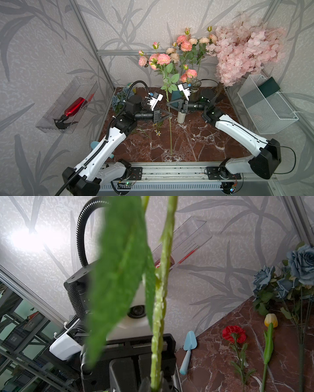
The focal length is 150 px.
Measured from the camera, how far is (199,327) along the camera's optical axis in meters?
0.76

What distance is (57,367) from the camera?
372mm

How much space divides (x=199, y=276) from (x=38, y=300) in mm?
738

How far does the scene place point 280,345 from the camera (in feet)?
1.40

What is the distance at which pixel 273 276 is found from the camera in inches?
20.06

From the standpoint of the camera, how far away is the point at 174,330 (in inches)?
29.83

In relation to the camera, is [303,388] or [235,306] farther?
[235,306]

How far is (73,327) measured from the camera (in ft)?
0.85

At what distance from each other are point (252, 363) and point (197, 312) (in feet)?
1.05

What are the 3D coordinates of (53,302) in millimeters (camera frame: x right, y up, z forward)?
(-488, -40, 674)

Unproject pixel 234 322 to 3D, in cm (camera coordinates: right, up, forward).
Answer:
(31.1, -10.9, 59.8)

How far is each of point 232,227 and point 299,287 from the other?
1.012ft

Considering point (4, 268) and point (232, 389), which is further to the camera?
point (4, 268)

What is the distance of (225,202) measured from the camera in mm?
584

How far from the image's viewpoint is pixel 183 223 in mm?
599

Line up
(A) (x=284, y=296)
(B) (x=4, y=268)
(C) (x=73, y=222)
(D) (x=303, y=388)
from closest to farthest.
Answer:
(D) (x=303, y=388) → (A) (x=284, y=296) → (C) (x=73, y=222) → (B) (x=4, y=268)

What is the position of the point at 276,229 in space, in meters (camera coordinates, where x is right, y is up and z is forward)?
(0.484, 0.243, 0.620)

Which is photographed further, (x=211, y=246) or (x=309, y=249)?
(x=211, y=246)

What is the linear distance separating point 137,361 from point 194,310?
2.031ft

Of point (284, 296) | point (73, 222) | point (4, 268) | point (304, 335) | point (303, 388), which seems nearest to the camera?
point (303, 388)

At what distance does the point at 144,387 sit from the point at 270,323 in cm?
52.2

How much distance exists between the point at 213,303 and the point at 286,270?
0.980 feet

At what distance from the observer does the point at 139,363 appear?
0.14 metres
